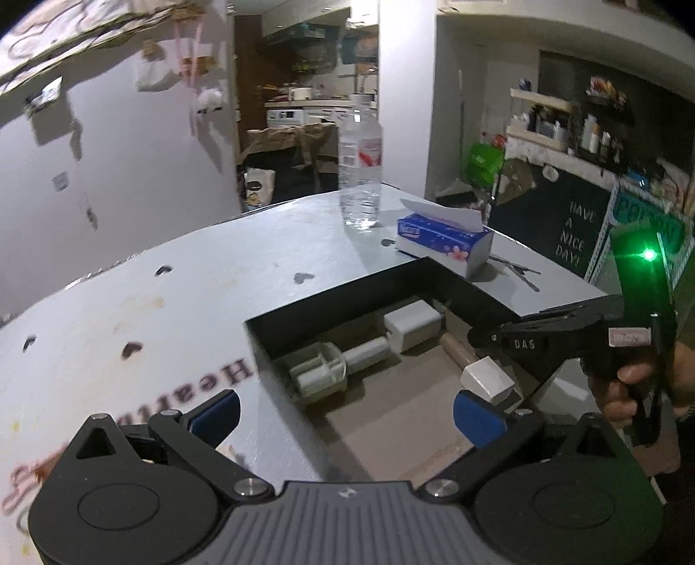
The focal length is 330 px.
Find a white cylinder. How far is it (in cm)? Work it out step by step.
Pixel: (367, 352)
Edge pixels: (346, 364), (389, 344)
Size in pixels = √((389 - 346)² + (364 - 344)²) = 47 px
Actual size ≈ 4.3 cm
Depth = focal length × actual size / size in pixels = 330 × 4.3 / 47 = 30.2 cm
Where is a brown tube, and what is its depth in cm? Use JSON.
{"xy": [456, 352], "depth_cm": 28.3}
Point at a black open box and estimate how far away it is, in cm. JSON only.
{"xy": [348, 299], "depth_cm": 28.6}
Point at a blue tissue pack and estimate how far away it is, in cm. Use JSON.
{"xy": [443, 240], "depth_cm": 39.3}
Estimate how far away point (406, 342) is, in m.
0.29
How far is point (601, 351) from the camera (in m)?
0.16
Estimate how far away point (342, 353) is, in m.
0.28
